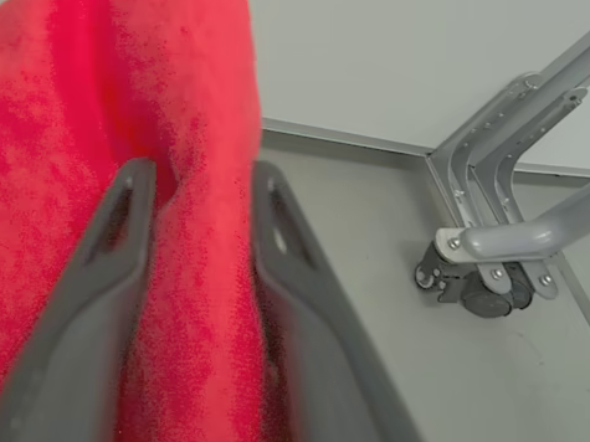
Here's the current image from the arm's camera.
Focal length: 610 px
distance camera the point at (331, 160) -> roughly 824 millimeters
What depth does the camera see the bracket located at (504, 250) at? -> roughly 759 millimeters
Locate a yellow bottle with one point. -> not visible
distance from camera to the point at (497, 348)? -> roughly 791 millimeters
